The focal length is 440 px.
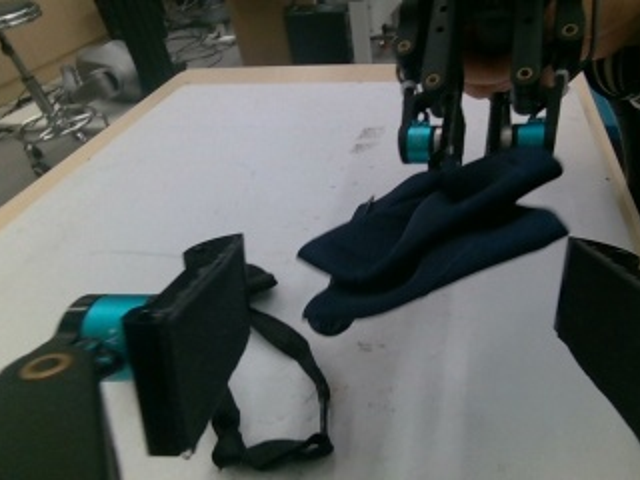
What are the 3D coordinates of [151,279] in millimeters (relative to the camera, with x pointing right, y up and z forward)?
(-121, -28, 325)

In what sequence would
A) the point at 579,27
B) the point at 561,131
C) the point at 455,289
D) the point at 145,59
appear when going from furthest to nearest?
the point at 145,59 > the point at 561,131 > the point at 455,289 > the point at 579,27

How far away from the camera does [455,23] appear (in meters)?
0.172

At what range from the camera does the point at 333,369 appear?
243mm

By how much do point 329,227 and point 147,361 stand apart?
0.889ft

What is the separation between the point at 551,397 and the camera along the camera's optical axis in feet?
0.685

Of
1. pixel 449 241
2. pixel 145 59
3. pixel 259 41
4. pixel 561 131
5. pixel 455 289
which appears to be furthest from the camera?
pixel 259 41

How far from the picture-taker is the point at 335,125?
461mm

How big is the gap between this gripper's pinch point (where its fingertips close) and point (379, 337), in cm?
15.1

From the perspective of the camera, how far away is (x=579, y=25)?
14.8 cm

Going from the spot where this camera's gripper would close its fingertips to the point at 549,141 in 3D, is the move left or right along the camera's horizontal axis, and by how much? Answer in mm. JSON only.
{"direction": "right", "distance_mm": 61}

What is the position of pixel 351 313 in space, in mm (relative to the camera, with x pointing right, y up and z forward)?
(8, -19, 115)

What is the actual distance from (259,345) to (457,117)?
0.173 m

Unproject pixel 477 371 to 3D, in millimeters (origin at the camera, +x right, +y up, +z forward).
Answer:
(85, -71, 226)

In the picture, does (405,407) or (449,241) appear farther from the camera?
(405,407)

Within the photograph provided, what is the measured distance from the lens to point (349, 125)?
1.499ft

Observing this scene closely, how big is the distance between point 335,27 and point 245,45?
20.54 inches

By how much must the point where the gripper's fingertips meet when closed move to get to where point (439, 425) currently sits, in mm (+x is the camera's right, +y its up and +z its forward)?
(38, -84, 97)

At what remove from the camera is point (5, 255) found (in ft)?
1.228

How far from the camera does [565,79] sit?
152mm

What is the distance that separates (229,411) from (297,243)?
0.446ft

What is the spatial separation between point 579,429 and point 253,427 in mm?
160

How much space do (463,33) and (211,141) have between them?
0.344 meters

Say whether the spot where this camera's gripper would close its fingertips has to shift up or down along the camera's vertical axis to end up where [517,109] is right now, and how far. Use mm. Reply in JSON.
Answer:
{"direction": "up", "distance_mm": 58}

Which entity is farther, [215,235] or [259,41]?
[259,41]

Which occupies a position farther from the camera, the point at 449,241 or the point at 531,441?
the point at 531,441

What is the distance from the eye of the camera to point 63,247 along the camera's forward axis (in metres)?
0.371
